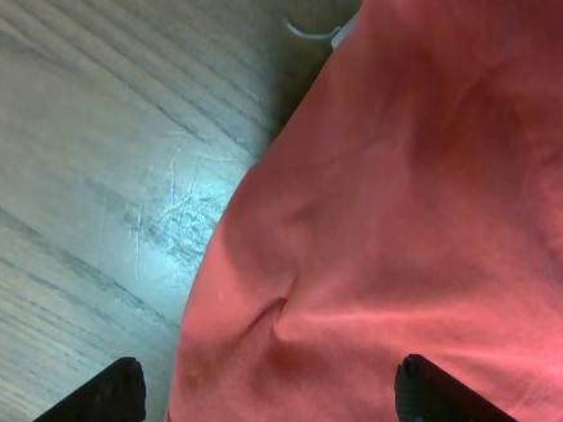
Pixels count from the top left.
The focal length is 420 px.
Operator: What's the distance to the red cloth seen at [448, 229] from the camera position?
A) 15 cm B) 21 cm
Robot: A)
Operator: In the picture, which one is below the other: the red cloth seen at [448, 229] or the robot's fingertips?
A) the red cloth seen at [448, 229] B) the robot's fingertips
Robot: B)
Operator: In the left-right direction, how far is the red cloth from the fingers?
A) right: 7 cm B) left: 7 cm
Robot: A)
